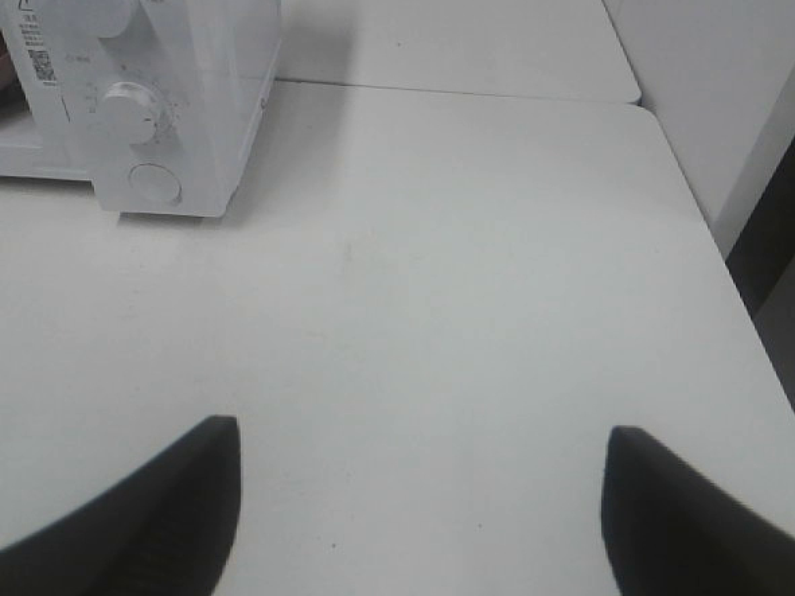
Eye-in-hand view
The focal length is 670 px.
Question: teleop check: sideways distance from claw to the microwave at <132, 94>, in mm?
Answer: 184 mm left

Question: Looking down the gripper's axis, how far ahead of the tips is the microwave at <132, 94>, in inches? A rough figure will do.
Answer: About 14 in

